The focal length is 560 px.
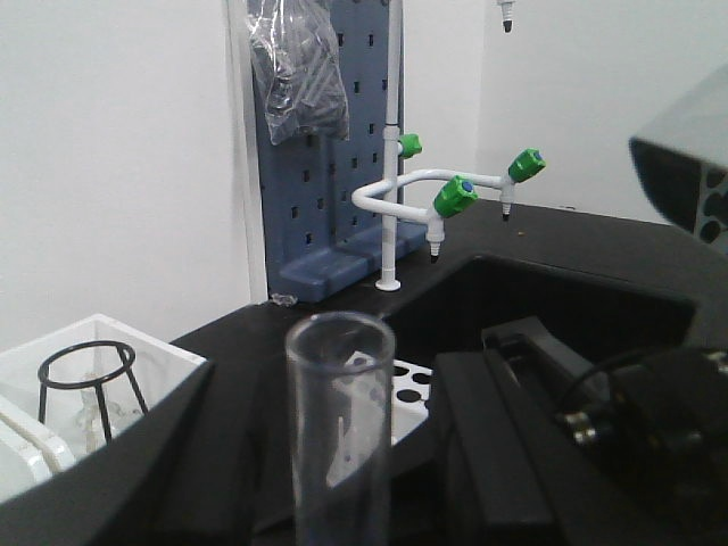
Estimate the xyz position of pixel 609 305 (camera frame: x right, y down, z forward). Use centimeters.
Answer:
(45.7, 10.7, 102.4)

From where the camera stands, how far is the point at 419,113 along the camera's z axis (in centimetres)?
128.8

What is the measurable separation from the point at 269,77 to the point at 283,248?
0.282m

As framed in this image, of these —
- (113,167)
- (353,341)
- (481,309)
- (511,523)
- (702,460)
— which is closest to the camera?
(511,523)

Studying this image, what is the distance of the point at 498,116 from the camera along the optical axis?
1515 mm

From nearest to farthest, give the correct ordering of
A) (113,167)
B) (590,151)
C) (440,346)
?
1. (113,167)
2. (440,346)
3. (590,151)

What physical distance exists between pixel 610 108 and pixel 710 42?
232 mm

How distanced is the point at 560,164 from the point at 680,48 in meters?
0.360

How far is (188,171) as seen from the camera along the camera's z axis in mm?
795

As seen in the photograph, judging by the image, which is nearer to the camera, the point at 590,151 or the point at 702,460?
the point at 702,460

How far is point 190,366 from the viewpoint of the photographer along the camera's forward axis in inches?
22.01

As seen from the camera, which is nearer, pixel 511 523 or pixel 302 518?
pixel 511 523

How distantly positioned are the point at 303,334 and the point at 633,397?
0.133 m

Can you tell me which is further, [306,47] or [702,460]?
[306,47]

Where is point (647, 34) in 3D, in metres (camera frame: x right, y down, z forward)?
(0.645, -0.469, 1.260)

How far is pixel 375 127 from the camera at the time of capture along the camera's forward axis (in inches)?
43.35

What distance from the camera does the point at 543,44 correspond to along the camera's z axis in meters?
1.395

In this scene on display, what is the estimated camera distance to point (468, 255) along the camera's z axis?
3.779 ft

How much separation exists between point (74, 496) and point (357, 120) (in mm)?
1017

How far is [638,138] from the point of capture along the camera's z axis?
7.74 inches

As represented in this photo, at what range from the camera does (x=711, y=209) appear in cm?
18.1

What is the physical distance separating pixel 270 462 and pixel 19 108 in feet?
1.498

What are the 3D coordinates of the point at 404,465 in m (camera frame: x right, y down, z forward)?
(0.020, 0.089, 0.230)
